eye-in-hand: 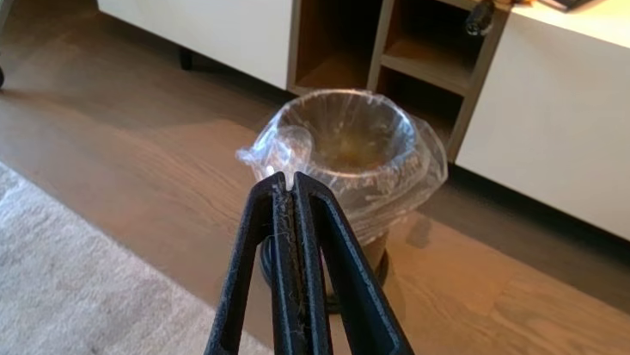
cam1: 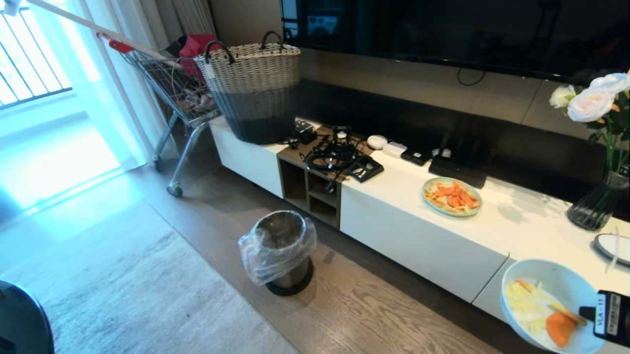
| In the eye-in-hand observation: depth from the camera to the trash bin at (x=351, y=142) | 94.5 cm |
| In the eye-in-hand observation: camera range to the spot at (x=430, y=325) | 96.7 cm |
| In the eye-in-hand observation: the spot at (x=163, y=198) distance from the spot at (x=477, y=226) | 63.1 cm |
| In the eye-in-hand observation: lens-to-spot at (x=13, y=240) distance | 100.5 cm |
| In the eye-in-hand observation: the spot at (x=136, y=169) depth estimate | 119.2 cm |
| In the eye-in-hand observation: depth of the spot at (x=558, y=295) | 104.3 cm |
